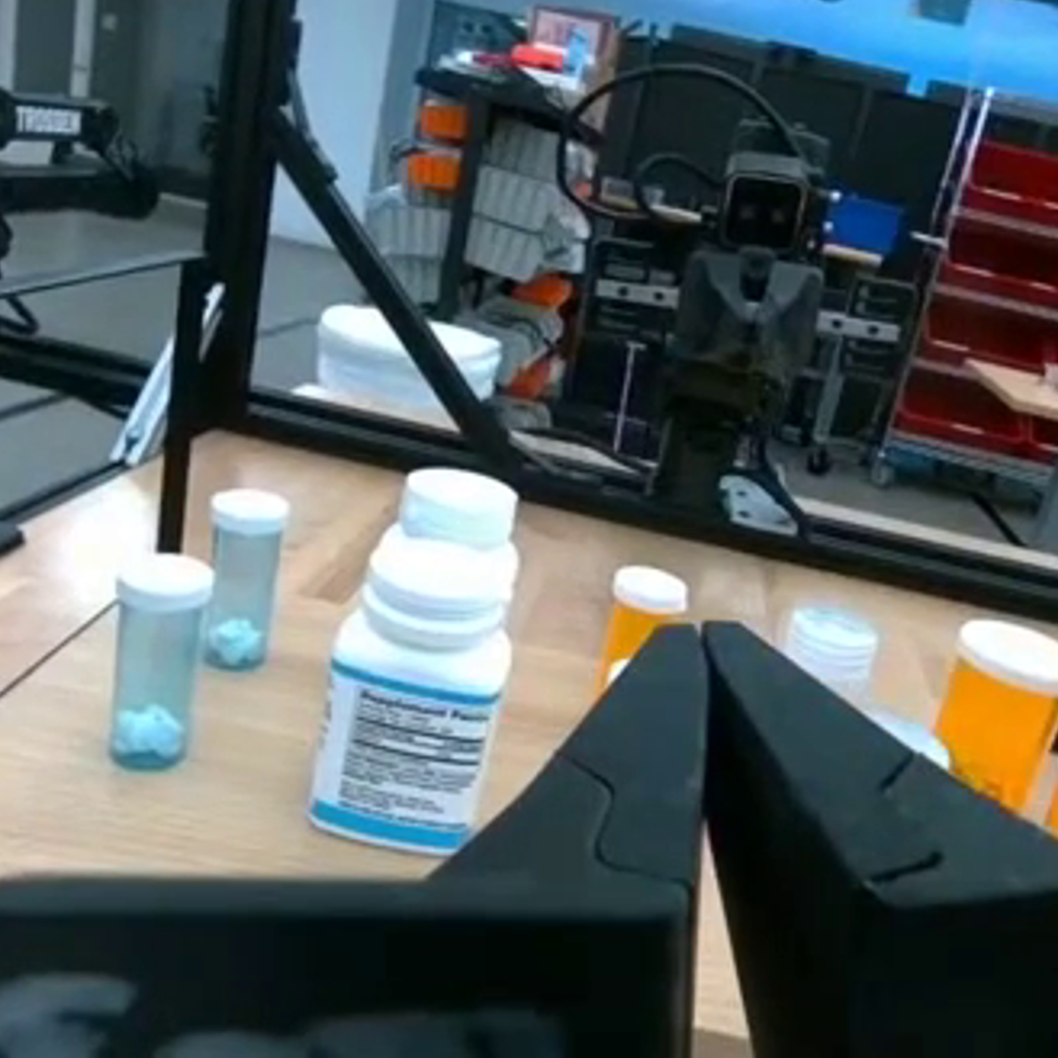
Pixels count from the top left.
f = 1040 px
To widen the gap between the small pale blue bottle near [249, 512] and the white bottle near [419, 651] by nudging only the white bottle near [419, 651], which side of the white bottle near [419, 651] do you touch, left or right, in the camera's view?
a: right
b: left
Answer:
b
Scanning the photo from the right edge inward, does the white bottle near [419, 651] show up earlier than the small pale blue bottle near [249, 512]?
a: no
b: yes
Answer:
b
